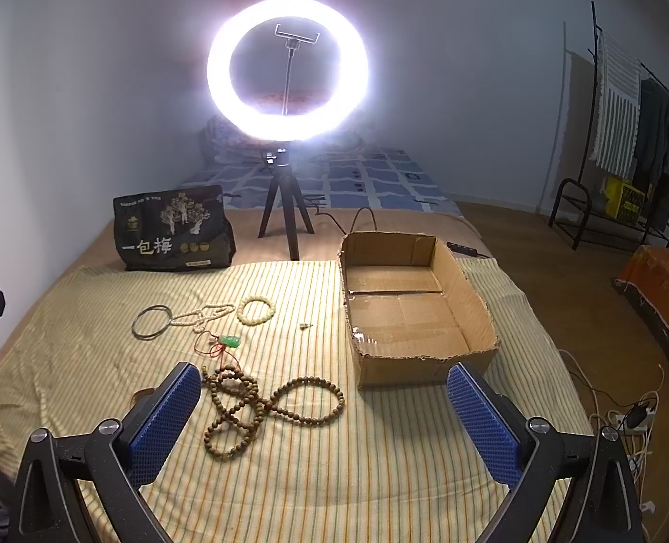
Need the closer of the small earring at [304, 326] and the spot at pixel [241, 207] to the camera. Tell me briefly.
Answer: Looks like the small earring at [304, 326].
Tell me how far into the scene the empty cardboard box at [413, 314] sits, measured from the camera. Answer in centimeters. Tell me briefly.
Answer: Roughly 41.0 cm from the viewpoint.
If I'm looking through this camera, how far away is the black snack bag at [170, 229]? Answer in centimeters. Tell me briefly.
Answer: Around 46.5 cm.
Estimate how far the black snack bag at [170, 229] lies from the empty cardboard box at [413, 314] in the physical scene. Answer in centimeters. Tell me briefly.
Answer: I get 43.3 cm.
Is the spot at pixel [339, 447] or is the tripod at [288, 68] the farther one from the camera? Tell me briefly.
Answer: The tripod at [288, 68] is the farther one.
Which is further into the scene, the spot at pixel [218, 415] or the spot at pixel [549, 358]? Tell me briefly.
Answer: The spot at pixel [549, 358], it's more distant.
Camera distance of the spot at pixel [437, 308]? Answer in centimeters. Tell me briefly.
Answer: It's roughly 42.2 cm from the lens.
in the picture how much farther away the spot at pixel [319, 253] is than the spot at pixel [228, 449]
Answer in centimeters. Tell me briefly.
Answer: Just about 32.0 cm.
